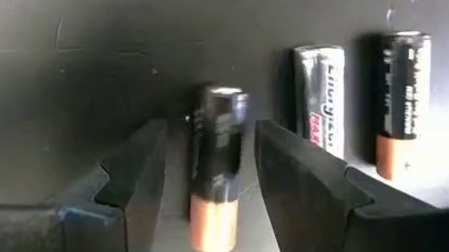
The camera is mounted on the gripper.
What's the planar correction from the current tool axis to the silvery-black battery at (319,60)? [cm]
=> 3.3 centimetres right, then 2.2 centimetres up
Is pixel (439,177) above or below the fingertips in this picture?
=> below
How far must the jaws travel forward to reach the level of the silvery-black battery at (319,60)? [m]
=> 0.007 metres
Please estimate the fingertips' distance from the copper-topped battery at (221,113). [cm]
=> 1.2 centimetres
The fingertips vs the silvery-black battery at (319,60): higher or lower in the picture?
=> lower
